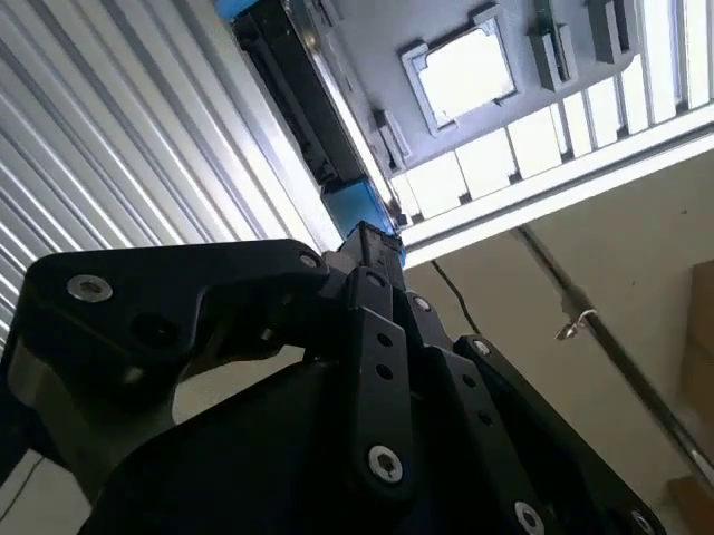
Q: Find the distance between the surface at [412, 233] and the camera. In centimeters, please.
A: Approximately 35.7 centimeters
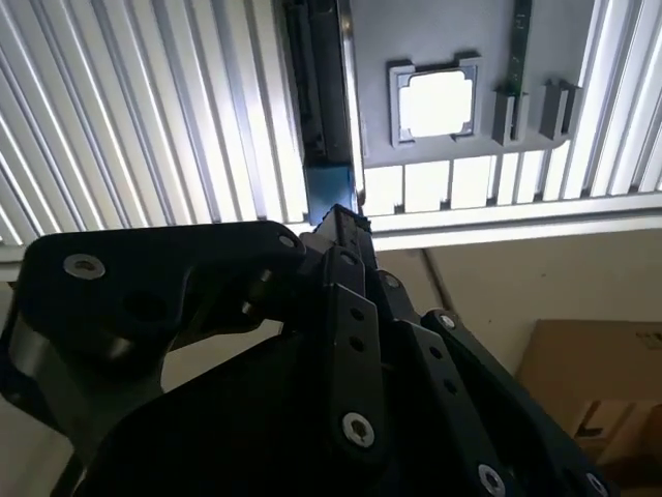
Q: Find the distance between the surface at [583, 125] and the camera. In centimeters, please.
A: Approximately 31.4 centimeters
